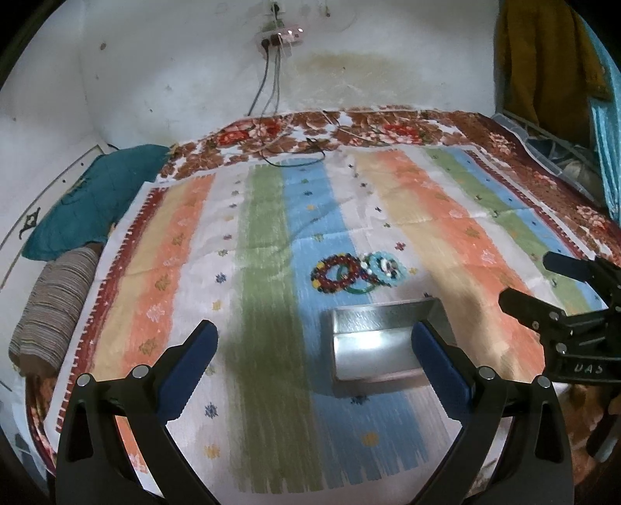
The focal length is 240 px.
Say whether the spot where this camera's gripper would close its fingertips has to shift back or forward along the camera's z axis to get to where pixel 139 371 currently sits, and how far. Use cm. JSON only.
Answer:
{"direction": "back", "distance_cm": 6.8}

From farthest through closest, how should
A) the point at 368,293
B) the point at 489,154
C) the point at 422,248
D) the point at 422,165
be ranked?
1. the point at 489,154
2. the point at 422,165
3. the point at 422,248
4. the point at 368,293

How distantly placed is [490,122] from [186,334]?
57.27 inches

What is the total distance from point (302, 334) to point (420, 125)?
3.187ft

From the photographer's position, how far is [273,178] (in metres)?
0.65

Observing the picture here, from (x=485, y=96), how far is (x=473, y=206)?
1005mm

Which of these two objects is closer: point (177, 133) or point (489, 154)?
point (489, 154)

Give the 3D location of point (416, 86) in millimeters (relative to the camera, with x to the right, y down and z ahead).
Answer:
(481, -803, 847)

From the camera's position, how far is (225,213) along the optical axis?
0.55 meters

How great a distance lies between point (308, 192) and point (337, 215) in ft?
0.42

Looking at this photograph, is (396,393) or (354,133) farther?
(354,133)

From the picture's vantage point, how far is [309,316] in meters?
0.34

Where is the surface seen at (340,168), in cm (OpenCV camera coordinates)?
(7.4, -25.6, 65.8)

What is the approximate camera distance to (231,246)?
463 mm

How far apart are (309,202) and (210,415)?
0.47 metres

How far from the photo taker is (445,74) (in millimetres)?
786

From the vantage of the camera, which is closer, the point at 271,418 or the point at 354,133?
the point at 271,418

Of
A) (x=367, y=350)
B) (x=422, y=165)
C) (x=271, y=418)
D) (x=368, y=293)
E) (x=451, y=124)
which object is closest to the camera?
(x=271, y=418)

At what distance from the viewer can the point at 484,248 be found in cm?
40.8

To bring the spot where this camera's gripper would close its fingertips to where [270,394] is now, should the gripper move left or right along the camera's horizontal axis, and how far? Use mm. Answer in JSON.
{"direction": "left", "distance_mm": 55}

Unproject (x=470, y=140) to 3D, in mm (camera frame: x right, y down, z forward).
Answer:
(695, -516, 806)

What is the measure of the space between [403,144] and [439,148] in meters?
0.15

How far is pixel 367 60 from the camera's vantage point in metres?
0.76

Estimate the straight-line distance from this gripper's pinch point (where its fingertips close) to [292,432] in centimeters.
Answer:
19.3

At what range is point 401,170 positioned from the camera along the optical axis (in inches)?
25.27

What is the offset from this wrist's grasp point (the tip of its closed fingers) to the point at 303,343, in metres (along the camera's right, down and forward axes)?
(-0.015, 0.084, 0.179)

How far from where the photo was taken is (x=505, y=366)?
0.766 feet
